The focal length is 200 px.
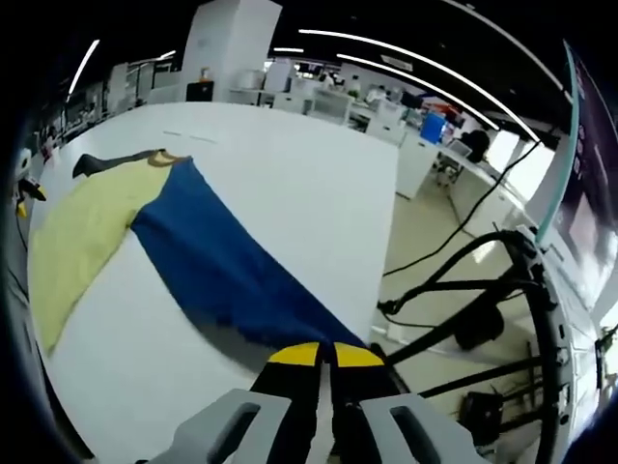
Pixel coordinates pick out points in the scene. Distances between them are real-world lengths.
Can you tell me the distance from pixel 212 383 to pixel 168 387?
3.9 centimetres

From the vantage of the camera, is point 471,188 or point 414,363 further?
point 471,188

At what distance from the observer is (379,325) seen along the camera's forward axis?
98.5cm

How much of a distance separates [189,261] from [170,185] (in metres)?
0.186

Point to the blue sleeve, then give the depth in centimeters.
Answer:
[222, 266], 18.0 centimeters

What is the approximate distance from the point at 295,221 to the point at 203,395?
0.226m

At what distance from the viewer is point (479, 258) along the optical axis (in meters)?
1.737

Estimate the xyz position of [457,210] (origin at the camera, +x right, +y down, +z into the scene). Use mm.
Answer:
(1886, -481, 2296)

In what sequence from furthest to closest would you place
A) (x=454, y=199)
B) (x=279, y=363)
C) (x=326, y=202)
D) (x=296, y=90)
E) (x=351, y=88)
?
(x=351, y=88) > (x=454, y=199) > (x=296, y=90) > (x=326, y=202) > (x=279, y=363)

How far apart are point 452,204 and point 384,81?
4.221 metres

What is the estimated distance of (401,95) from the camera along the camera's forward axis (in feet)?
13.538

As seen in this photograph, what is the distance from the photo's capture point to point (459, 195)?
2.325m

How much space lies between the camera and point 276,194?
1.008 ft

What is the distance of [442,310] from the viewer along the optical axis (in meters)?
1.168

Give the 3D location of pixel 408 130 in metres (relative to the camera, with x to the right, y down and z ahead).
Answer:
(0.923, -1.167, 1.705)

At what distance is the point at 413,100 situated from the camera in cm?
401.4

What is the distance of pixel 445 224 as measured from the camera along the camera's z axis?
1.992 meters

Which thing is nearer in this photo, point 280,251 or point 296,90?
point 280,251
